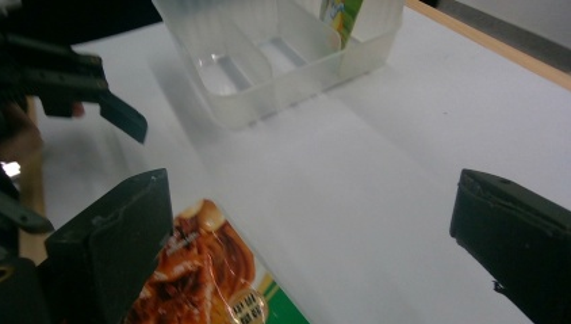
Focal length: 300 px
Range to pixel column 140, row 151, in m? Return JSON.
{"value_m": 0.286}
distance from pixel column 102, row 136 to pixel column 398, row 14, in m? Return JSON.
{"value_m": 0.336}
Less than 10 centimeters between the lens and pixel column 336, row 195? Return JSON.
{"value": false}
